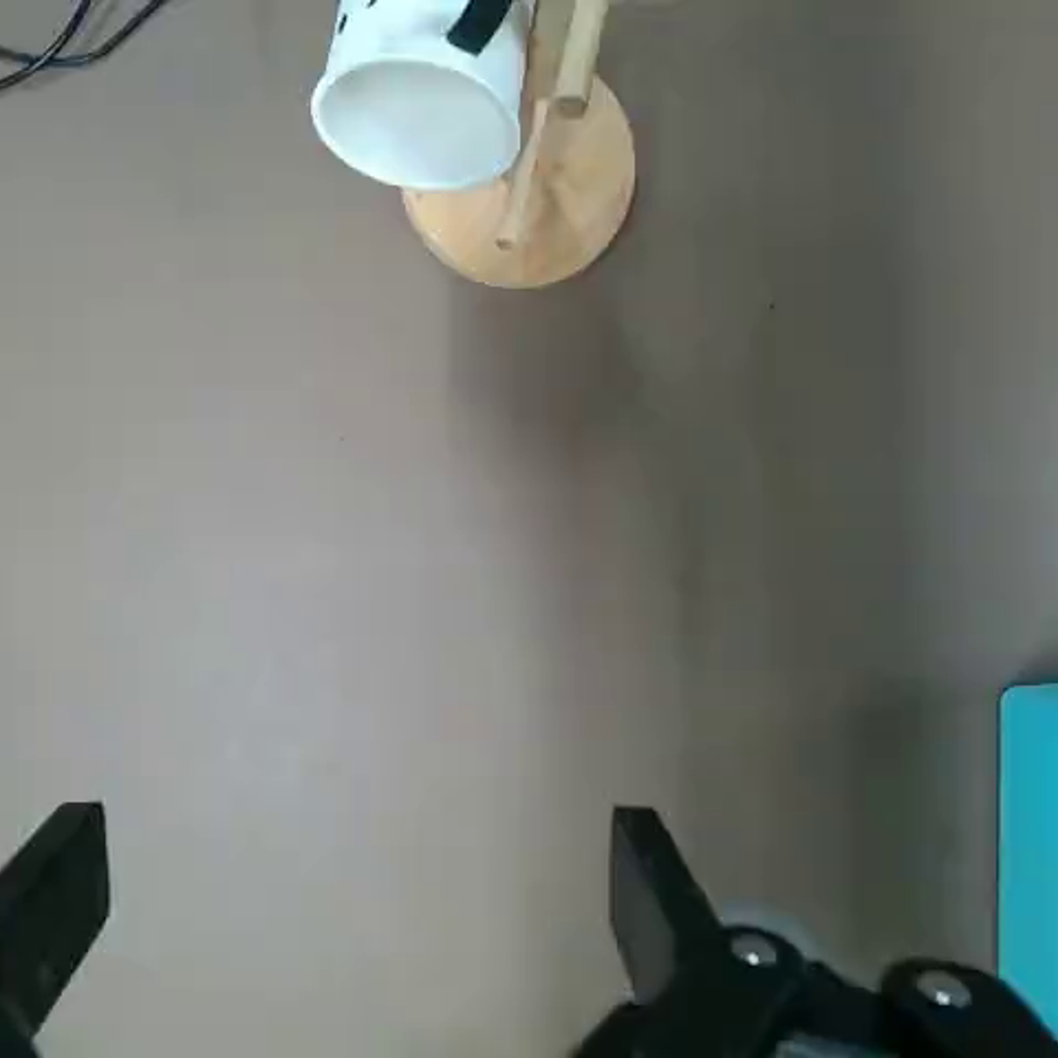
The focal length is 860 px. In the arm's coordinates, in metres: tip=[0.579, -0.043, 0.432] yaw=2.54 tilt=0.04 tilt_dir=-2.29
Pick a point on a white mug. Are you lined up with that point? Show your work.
White mug: at (417, 91)
Where the gripper would land: (405, 560)
Offset right in the image ~ 0.011 m
Offset up in the image ~ 0.221 m
Image right, in the arm's axes = (cos(yaw), sin(yaw)) = (cos(2.54), sin(2.54)) = (-0.824, 0.566)
Image up, in the arm's axes = (-sin(yaw), cos(yaw)) = (-0.566, -0.824)
Move = offset right * image right + offset up * image up = 0.011 * (-0.824, 0.566) + 0.221 * (-0.566, -0.824) = (-0.134, -0.176) m
New position = tip + move = (0.579, -0.043) + (-0.134, -0.176) = (0.445, -0.219) m
Length of the move = sqrt((-0.134)**2 + (-0.176)**2) = 0.221 m
Lined up (within 0.02 m)? 0.221 >= 0.02, so no
